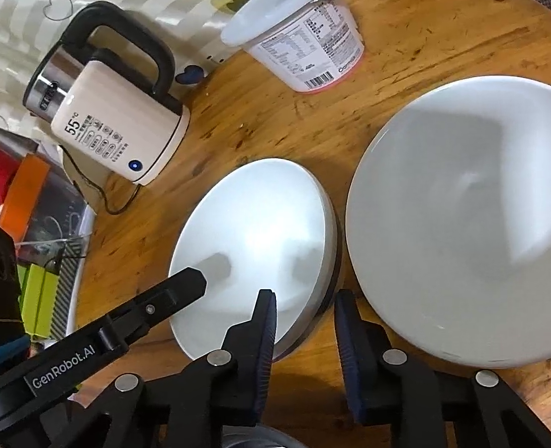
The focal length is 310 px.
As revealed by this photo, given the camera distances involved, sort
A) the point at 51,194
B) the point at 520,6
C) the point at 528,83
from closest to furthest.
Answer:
1. the point at 528,83
2. the point at 520,6
3. the point at 51,194

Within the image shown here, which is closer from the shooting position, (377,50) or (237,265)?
(237,265)

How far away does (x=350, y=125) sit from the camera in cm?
21.6

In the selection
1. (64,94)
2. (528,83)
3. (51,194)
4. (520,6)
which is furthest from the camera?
(51,194)

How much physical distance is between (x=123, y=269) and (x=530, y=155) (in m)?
0.428

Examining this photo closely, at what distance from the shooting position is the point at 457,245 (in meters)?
0.118

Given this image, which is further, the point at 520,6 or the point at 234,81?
the point at 234,81

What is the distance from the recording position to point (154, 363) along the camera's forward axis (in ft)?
0.847

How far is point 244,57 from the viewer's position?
40.3 cm

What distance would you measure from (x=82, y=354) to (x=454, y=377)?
13.1 cm

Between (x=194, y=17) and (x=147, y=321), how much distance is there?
1.397ft

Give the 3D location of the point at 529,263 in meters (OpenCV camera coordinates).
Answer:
(0.105, 0.017, 0.094)

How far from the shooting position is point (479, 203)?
0.384ft

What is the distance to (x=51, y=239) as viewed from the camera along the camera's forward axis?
58.9cm

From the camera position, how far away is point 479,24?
6.69 inches

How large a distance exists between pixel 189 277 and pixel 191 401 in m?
0.108

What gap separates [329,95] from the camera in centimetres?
24.6

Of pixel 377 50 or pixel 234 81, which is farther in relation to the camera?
pixel 234 81

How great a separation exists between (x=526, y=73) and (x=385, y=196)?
0.501ft

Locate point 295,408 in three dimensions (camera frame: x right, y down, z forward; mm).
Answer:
(10, 109, 158)

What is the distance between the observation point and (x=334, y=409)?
0.469ft

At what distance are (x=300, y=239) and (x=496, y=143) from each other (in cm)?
11.1

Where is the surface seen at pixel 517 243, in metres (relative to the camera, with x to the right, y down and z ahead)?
(0.106, 0.009, 0.104)
